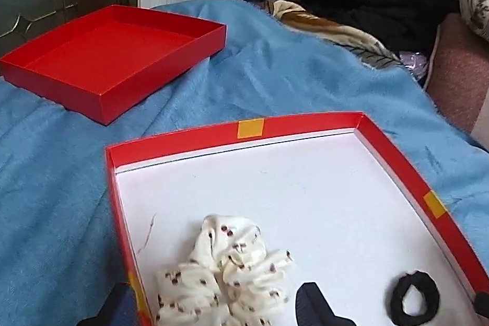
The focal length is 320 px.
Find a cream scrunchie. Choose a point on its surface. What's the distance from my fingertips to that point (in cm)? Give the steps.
Where the fingertips would meet: at (216, 290), depth ≈ 13.1 cm
Cream scrunchie: at (200, 324), depth ≈ 14.7 cm
Ahead = object depth − fingertip depth = 14.7 − 13.1 = 1.6 cm
Right of the fingertips ≈ -0.8 cm
Down from the fingertips ≈ 2.1 cm
Distance = √(ahead² + right² + down²) = √(1.6² + (-0.8)² + 2.1²) = 2.8 cm
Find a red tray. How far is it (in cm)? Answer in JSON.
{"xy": [111, 57], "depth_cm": 38.4}
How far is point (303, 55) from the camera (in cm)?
41.8
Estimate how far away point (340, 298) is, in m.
0.20
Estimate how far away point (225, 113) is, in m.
0.34
